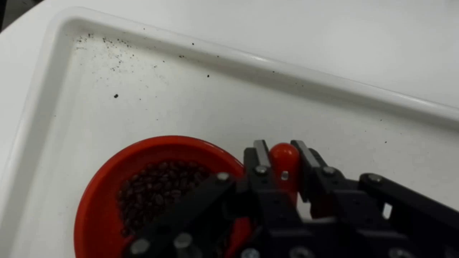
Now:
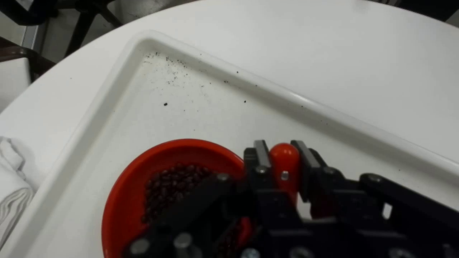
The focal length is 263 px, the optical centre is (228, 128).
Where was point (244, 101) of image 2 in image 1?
[207, 76]
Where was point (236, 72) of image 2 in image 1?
[192, 44]
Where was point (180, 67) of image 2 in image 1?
[122, 47]
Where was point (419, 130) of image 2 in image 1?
[397, 75]
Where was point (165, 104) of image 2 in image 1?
[116, 95]
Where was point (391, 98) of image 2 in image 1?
[366, 44]
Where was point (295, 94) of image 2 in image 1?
[264, 59]
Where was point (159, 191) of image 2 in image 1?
[134, 199]
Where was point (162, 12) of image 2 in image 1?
out of view
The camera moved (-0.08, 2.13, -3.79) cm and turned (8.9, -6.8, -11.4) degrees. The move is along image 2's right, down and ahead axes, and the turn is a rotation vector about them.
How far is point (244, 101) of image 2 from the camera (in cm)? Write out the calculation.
Same point in image 1: (207, 76)
Lens distortion: small
Corrected for the turn = (207, 76) rotated by (-8.9, 6.8, 11.4) degrees = (245, 117)
Shift in y = 117 - 101 = 16 px
Pixels from centre = 117 - 128 = -11 px
Depth = (focal length * move down - pixels from centre * move ahead) / shift = (263 * 2.13 - (-11) * (-3.79)) / 16 = (560.19 - 41.69) / 16 = 518.5 / 16 = 32.4 cm
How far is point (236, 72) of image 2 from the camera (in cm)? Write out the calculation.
Same point in image 1: (192, 44)
Lens distortion: small
Corrected for the turn = (192, 44) rotated by (-8.9, 6.8, 11.4) degrees = (237, 85)
Shift in y = 85 - 72 = 13 px
Pixels from centre = 85 - 128 = -43 px
Depth = (focal length * move down - pixels from centre * move ahead) / shift = (263 * 2.13 - (-43) * (-3.79)) / 13 = (560.19 - 162.97) / 13 = 397.22 / 13 = 30.6 cm
